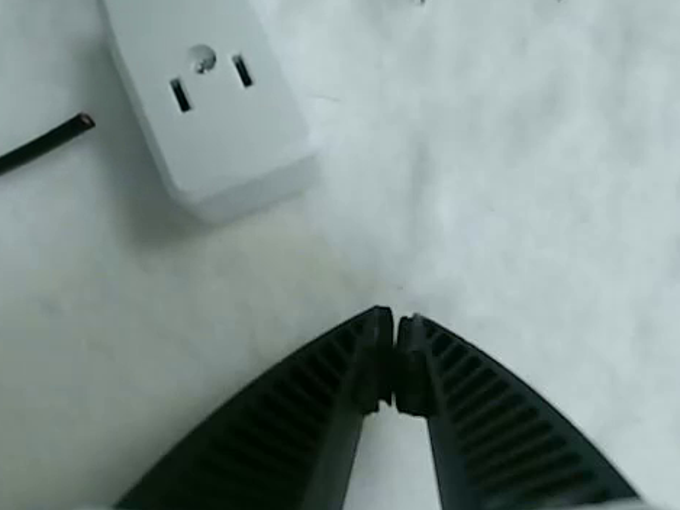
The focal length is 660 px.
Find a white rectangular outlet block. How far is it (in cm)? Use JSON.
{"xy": [210, 78], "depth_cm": 12.5}
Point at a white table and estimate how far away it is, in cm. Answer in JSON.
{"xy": [653, 118], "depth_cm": 14.7}
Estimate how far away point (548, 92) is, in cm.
14.7
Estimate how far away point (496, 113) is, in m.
0.15
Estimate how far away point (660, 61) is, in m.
0.15
